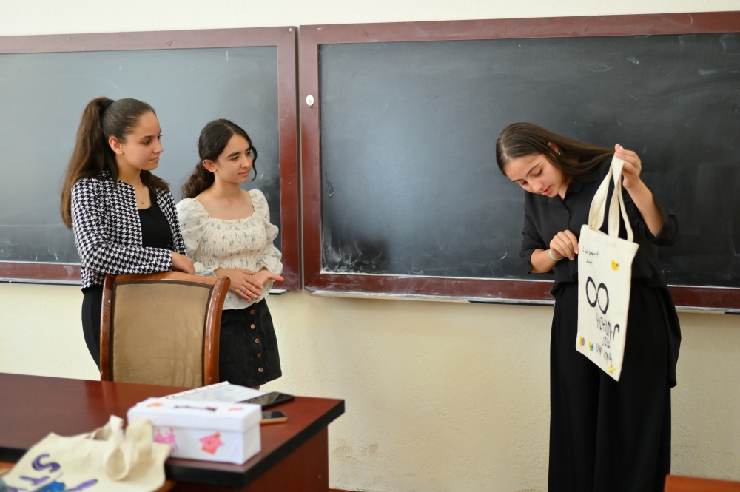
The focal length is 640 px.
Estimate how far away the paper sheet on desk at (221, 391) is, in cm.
131.2
